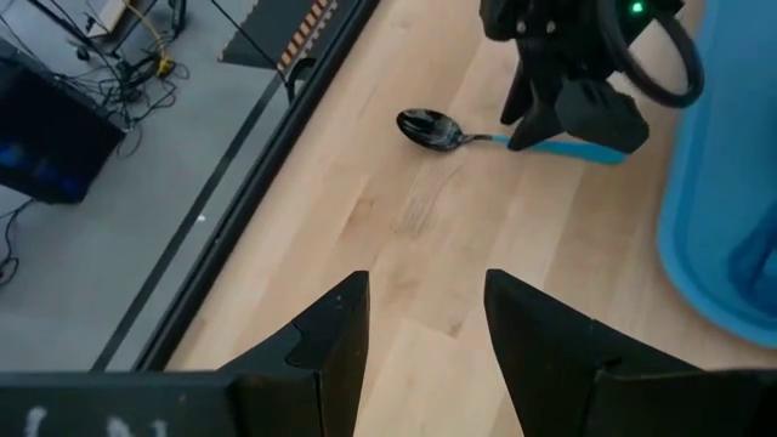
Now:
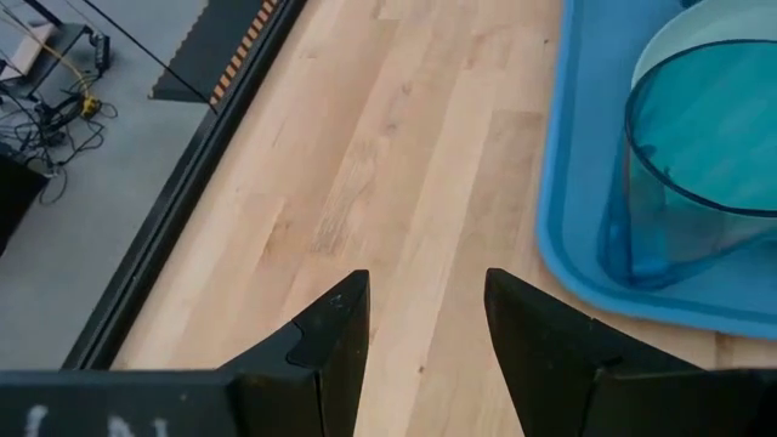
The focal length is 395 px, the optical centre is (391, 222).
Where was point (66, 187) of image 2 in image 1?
[140, 142]
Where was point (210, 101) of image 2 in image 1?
[277, 67]
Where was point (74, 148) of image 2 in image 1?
[149, 106]
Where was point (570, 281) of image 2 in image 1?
[698, 298]
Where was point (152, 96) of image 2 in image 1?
[222, 59]
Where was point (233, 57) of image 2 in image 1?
[302, 24]
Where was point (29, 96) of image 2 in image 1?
[113, 53]
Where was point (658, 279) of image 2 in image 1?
out of view
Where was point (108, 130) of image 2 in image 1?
[180, 90]
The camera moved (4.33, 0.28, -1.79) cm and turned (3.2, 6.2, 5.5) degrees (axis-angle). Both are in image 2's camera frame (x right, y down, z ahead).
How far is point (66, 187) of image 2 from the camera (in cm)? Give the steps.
In image 1: (140, 142)
Lens distortion: small
With the camera's turn undone = (140, 142) rotated by (-3.2, -6.2, -5.5) degrees = (72, 187)
Shift in x = 72 − 66 = 6 px, too small to triangulate
Depth by eye ≈ 182.5 cm
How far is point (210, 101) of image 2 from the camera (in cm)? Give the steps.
In image 1: (277, 67)
Lens distortion: small
With the camera's turn undone = (277, 67) rotated by (-3.2, -6.2, -5.5) degrees = (218, 100)
Shift in x = 218 − 210 = 8 px, too small to triangulate
Depth by eye ≈ 177.9 cm
